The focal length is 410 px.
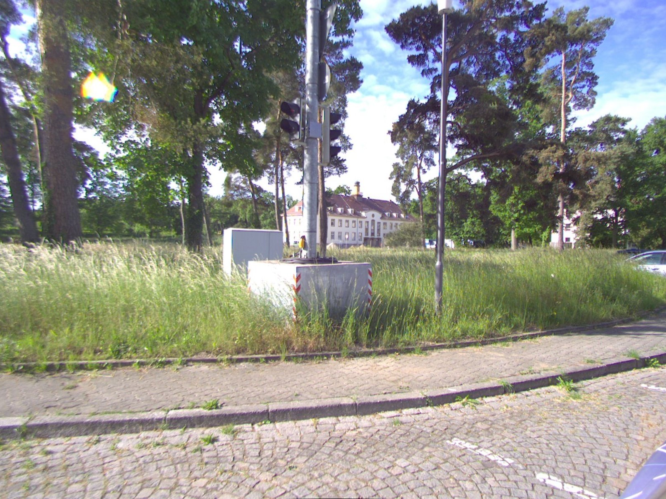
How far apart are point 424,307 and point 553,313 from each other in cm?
239

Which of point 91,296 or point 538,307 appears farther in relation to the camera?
point 538,307

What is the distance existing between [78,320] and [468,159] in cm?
1791

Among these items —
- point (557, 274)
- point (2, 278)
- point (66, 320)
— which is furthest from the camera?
point (557, 274)

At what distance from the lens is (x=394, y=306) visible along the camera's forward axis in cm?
644

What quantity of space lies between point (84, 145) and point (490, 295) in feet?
138

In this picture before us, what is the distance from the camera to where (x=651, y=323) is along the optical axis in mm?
7850

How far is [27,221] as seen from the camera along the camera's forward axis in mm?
12770

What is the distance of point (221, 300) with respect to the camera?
587 cm

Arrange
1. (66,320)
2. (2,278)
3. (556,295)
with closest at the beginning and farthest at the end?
(66,320)
(2,278)
(556,295)

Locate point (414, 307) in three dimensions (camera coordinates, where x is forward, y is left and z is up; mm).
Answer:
(6551, -1302, -880)

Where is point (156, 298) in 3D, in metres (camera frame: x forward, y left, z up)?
(5.77, 2.44, -0.65)

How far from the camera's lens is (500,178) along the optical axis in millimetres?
20213

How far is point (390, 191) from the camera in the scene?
231ft

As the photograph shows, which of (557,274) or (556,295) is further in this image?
(557,274)

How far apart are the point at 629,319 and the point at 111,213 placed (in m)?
18.1

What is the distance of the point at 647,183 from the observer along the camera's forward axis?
67.2 meters

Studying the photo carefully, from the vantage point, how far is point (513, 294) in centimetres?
753

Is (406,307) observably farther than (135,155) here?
No

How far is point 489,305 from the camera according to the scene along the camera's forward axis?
7043mm

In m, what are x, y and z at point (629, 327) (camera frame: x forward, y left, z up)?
(7.38, -5.33, -1.36)

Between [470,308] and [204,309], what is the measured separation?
13.9 ft

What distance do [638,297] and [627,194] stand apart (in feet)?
247
